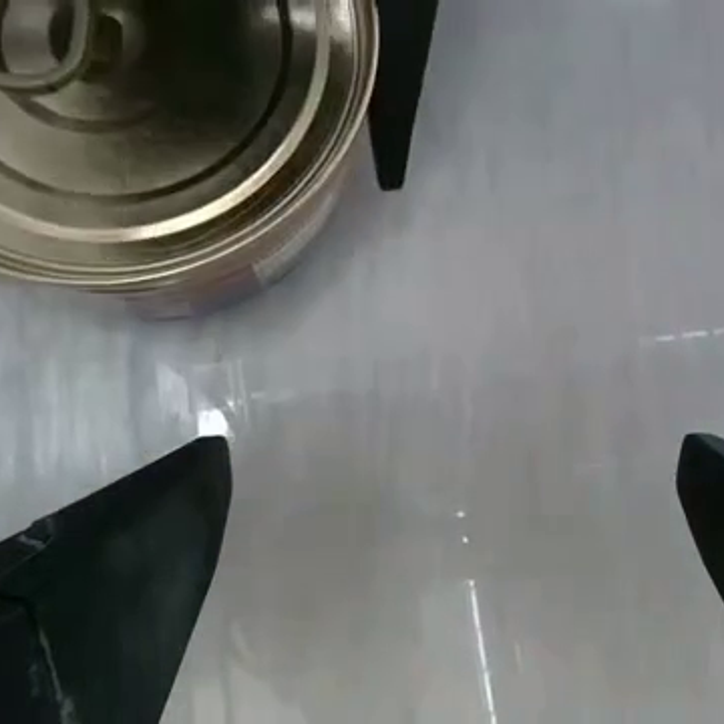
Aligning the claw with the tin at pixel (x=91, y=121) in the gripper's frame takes 60 millimeters left and 55 millimeters up.
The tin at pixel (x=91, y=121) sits 82 millimeters from the gripper's fingertips.
